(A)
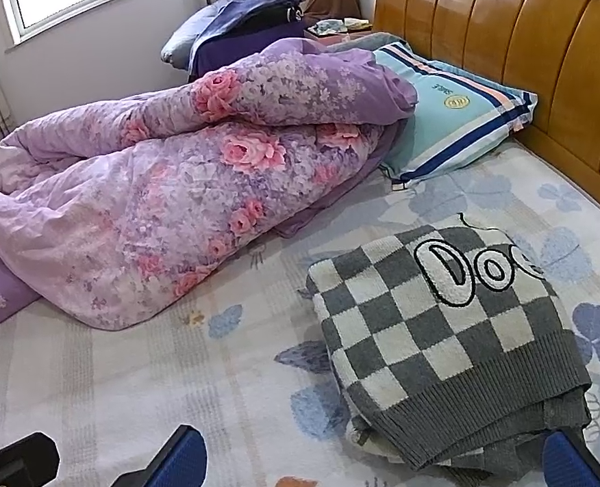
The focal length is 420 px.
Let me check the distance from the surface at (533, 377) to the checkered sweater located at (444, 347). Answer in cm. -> 11.7 cm
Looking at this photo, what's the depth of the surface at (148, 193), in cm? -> 78.8 cm
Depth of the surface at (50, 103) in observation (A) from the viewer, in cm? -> 268.3 cm
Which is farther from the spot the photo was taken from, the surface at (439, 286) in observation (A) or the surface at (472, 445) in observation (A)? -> the surface at (439, 286) in observation (A)
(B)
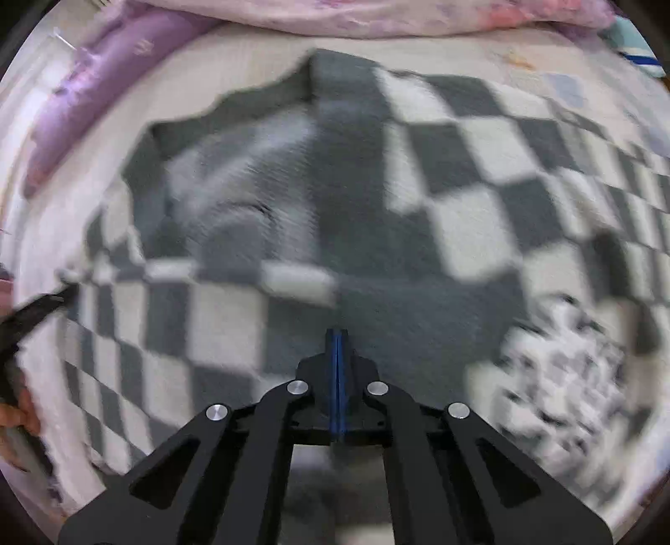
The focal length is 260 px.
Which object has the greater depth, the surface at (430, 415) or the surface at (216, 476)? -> the surface at (430, 415)
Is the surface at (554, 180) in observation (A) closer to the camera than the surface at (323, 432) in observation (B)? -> no
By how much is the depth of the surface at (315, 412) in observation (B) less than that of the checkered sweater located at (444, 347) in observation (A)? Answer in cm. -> 39.5 cm
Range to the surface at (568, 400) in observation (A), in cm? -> 39.7 cm
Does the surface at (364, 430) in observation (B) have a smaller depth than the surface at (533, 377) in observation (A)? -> yes
